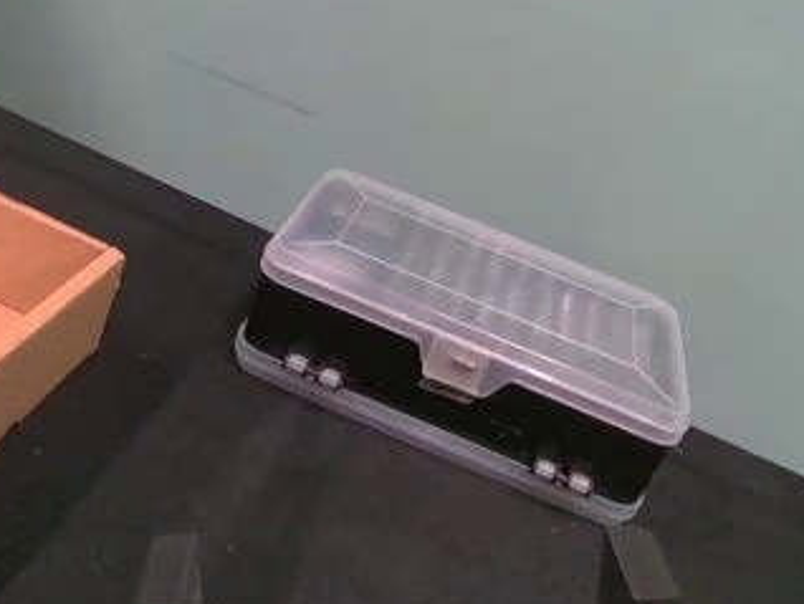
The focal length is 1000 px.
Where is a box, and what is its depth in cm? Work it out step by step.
Location: (522, 365)
Opposite edges: (264, 258), (684, 433)
Size in the image = √((684 - 264)² + (433 - 258)²) = 455 px
Actual size ≈ 15.2 cm
Distance from the camera = focal length × actual size / size in the image = 1000 × 15.2 / 455 = 33.4 cm
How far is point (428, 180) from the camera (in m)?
0.709
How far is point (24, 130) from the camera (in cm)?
46.1
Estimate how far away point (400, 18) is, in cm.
67.4
